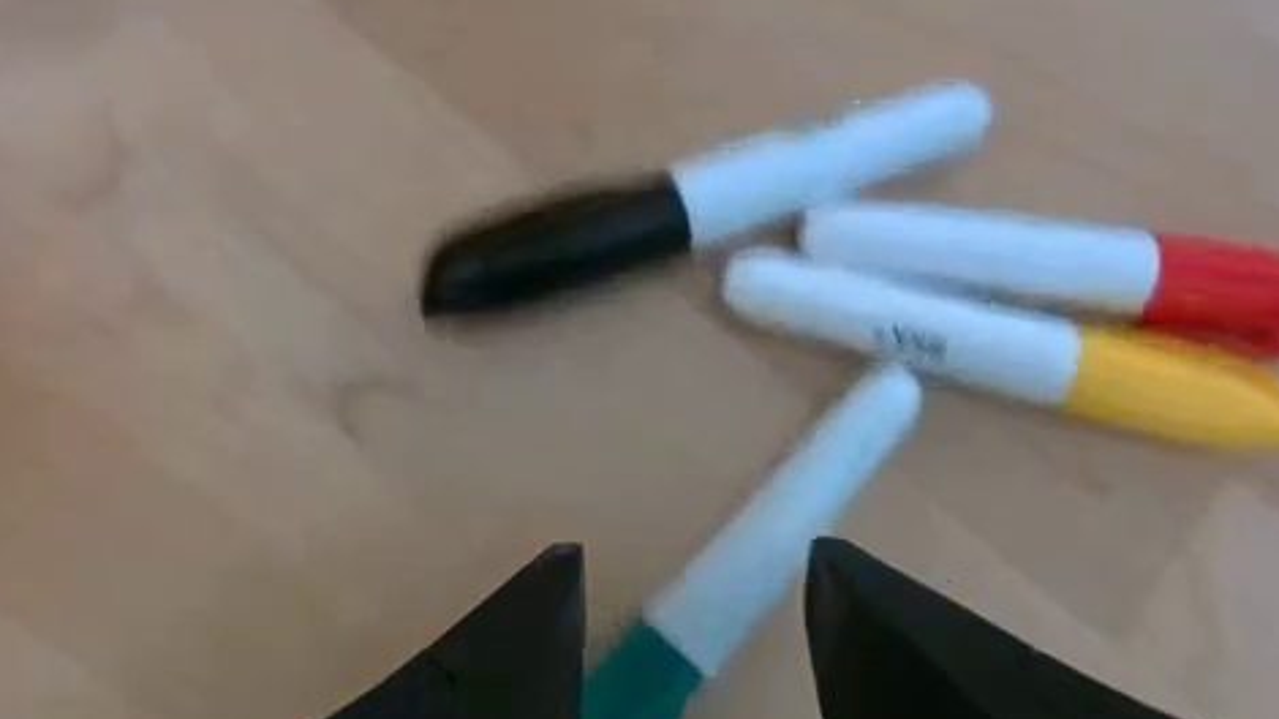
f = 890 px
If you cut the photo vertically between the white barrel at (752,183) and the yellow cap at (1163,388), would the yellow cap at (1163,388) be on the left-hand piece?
no
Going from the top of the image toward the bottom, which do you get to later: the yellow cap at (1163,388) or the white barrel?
the yellow cap
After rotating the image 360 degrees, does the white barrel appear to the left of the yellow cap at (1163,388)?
yes
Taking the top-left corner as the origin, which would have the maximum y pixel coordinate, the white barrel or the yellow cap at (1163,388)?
the yellow cap
